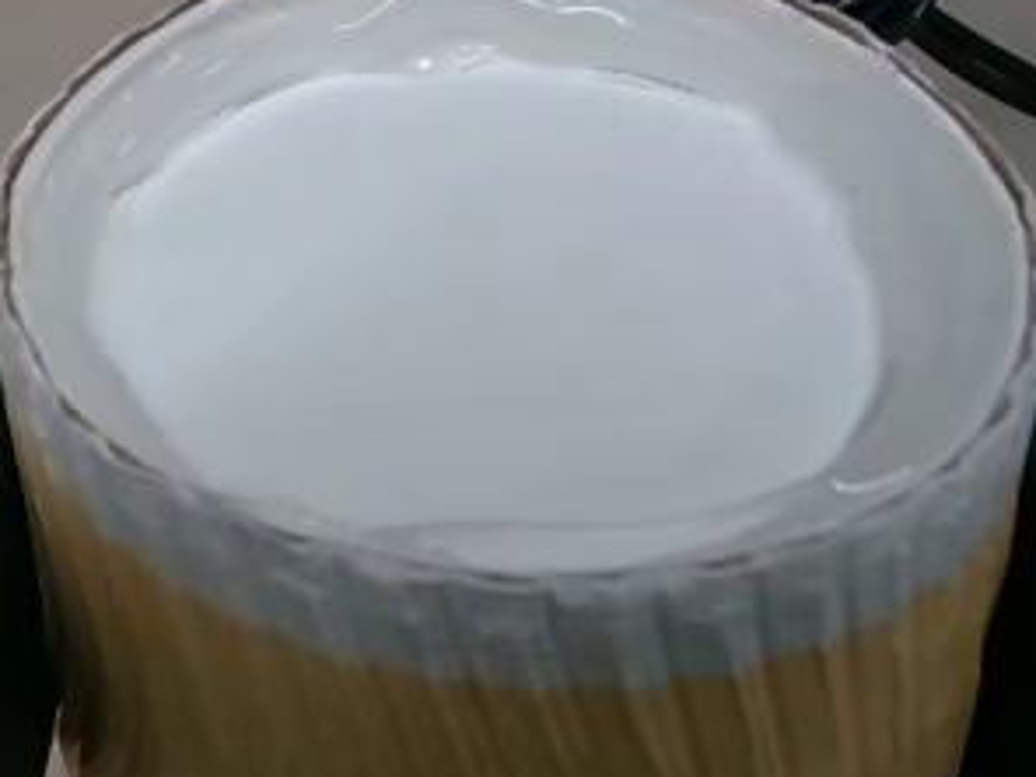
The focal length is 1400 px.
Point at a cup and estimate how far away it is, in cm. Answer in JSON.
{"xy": [523, 334], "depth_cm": 7.3}
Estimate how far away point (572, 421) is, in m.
0.068
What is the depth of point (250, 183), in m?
0.081
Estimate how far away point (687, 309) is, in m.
0.074
